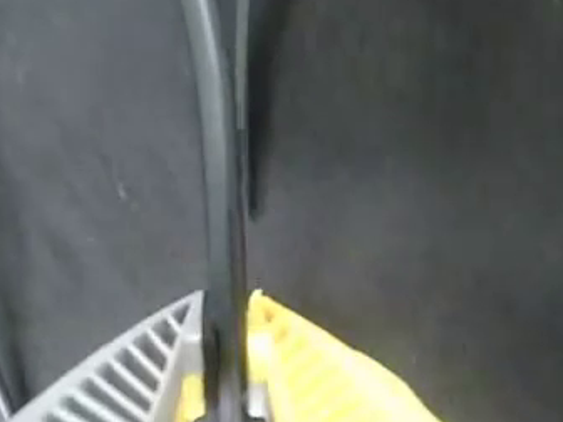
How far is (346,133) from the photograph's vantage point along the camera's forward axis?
0.157 metres

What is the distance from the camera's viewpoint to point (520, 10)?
0.494 ft

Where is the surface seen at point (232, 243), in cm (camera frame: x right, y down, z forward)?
(-0.8, 0.5, 12.3)

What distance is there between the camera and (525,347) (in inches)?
6.47

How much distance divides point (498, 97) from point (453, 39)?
1.5 cm

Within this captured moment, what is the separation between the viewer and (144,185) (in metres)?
0.162

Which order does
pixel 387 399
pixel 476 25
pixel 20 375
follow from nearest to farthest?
pixel 387 399 < pixel 476 25 < pixel 20 375

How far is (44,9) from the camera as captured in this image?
156 mm

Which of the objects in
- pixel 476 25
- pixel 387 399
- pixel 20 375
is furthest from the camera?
pixel 20 375

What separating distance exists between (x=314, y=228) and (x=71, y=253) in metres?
0.054

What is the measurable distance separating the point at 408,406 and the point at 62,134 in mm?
99

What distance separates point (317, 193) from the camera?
0.160 meters

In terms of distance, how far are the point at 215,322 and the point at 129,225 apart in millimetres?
48

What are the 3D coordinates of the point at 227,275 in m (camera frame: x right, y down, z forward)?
(-0.009, 0.010, 0.123)

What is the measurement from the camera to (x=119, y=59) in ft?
0.515

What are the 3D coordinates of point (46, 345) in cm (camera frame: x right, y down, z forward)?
(-5.3, 3.0, 17.1)

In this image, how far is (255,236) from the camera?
0.535 ft

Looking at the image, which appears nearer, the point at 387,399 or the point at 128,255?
the point at 387,399

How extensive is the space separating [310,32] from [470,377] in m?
0.081

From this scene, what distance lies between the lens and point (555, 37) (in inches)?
5.96

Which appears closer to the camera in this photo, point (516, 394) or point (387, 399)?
point (387, 399)

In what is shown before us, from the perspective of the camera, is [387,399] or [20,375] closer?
[387,399]

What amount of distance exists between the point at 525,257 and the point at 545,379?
2.7 centimetres
